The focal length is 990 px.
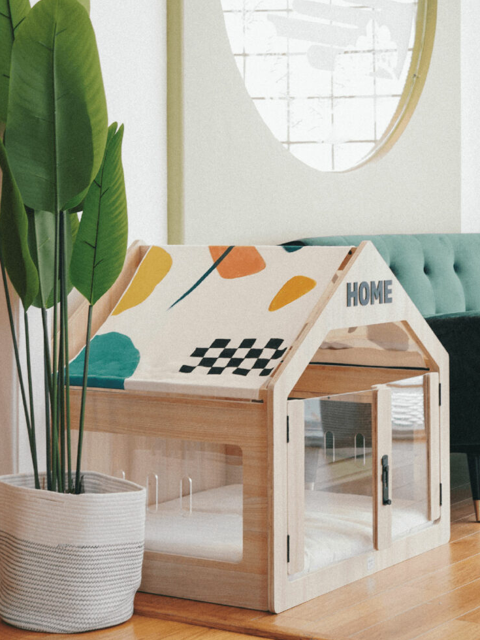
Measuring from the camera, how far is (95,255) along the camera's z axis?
6.88 ft

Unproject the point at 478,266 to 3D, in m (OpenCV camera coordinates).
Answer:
(0.96, -0.22, 3.97)

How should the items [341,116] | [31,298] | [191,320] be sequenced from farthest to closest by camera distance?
[341,116] → [191,320] → [31,298]

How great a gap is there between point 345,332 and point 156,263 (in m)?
0.53

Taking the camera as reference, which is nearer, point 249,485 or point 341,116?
point 249,485

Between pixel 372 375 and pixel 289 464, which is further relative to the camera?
pixel 372 375

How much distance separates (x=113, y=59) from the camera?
2.71 meters

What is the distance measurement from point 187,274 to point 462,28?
253 centimetres

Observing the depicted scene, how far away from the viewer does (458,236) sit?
3.98 metres

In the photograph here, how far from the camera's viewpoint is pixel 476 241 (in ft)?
13.2

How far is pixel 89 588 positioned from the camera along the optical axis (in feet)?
6.68

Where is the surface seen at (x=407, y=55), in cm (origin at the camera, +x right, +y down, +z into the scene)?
(72, -114, 428)

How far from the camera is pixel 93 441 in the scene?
2.40 m

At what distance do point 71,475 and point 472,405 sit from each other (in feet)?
4.15

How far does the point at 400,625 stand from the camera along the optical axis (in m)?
2.04

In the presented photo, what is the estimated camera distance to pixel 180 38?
2979mm

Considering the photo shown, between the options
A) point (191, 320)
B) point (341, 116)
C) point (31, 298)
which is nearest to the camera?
point (31, 298)

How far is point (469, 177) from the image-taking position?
177 inches

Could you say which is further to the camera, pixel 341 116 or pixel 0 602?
pixel 341 116

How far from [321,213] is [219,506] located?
1.65m

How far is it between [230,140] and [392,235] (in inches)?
29.9

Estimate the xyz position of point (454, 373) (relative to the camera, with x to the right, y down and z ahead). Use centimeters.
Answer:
(64, 16, 295)

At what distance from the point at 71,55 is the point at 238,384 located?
78 centimetres
